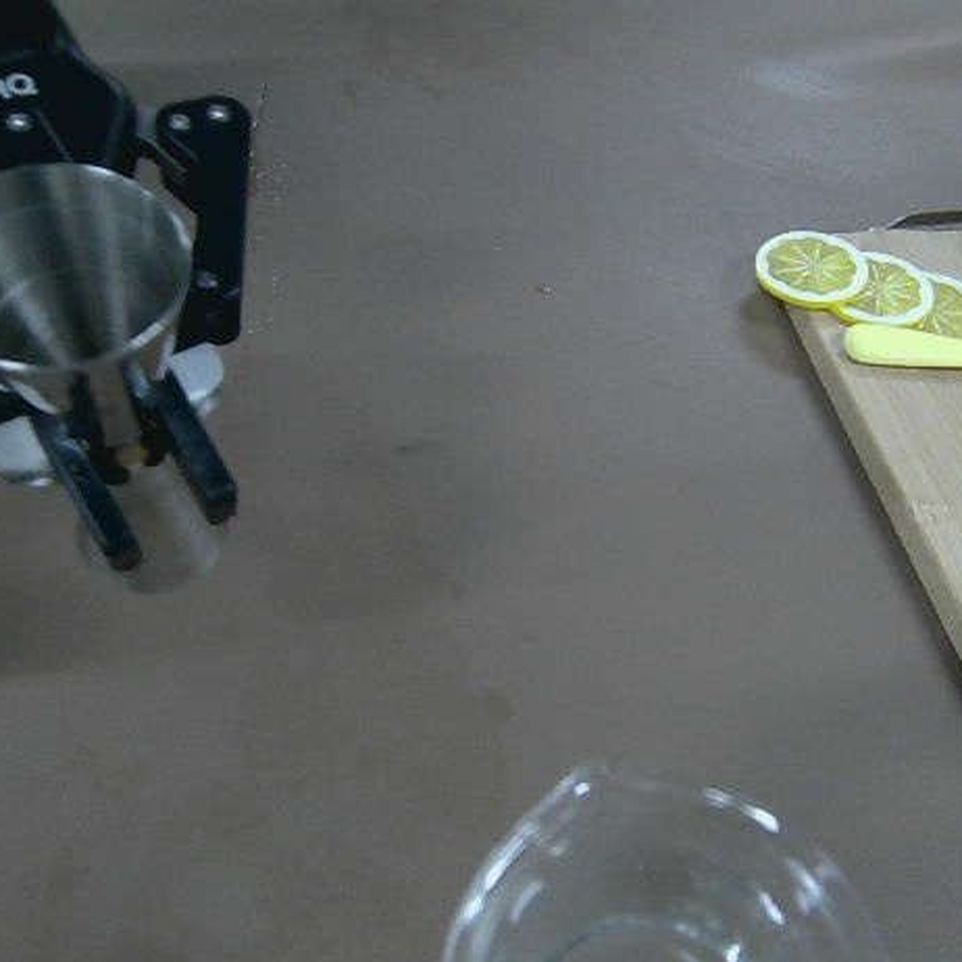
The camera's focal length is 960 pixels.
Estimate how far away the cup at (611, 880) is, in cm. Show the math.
True size: about 13.5 cm
Endpoints: (473, 880), (846, 880)
Size in the image = 846 - 473 = 373 px
Depth = focal length * true size / size in the image = 960 * 13.5 / 373 = 34.7 cm
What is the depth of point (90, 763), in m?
0.34
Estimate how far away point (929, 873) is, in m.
0.35
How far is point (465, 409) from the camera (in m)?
0.46
